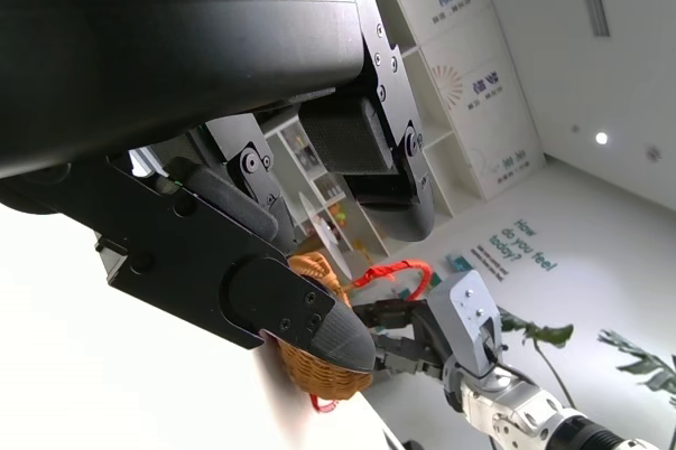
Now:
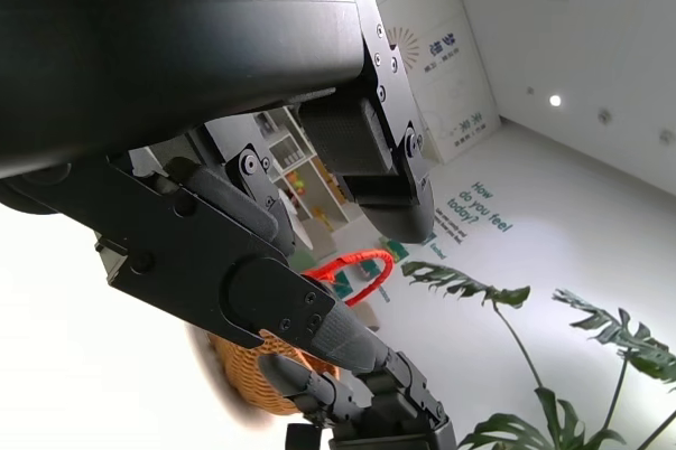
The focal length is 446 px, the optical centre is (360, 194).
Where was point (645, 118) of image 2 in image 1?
out of view
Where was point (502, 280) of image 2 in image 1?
[544, 318]
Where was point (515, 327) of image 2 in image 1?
[557, 369]
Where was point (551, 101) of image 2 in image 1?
[597, 138]
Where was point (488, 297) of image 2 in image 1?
[528, 334]
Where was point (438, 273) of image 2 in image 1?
hidden
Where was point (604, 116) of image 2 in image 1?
[653, 154]
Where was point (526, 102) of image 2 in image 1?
[571, 139]
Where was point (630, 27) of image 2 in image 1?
out of view
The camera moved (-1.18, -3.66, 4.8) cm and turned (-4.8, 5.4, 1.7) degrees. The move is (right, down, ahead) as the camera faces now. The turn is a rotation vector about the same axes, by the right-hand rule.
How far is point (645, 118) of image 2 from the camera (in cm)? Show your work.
Same point in image 1: out of view, so can't triangulate
Depth ~ 273.7 cm
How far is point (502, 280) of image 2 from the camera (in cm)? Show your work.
Same point in image 1: (544, 318)
Lens distortion: small
Without the rotation = (544, 318) rotated by (4.8, -5.4, -1.7) degrees = (496, 271)
Disparity in y = 271 - 280 = -9 px, too small to triangulate
Depth ~ 309.1 cm
